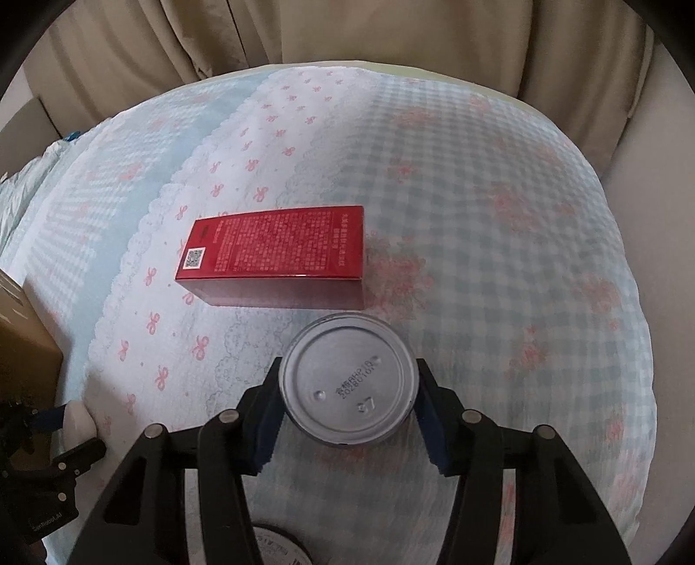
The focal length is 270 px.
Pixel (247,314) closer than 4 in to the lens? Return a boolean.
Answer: false
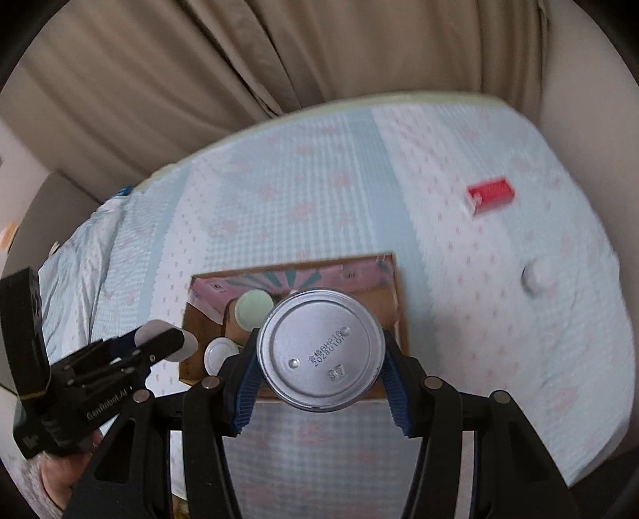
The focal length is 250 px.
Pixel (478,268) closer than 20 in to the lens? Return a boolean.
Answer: true
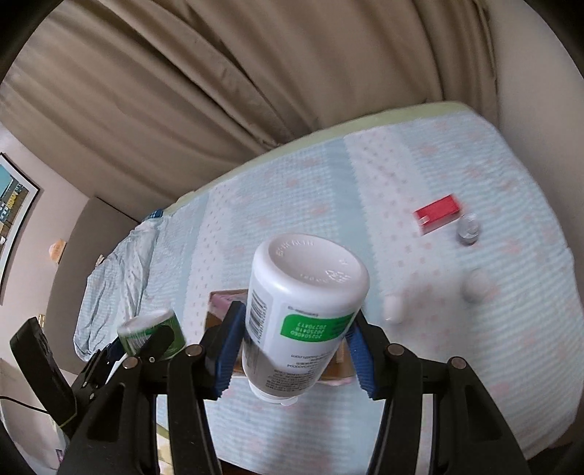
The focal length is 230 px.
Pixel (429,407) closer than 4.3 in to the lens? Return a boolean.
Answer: false
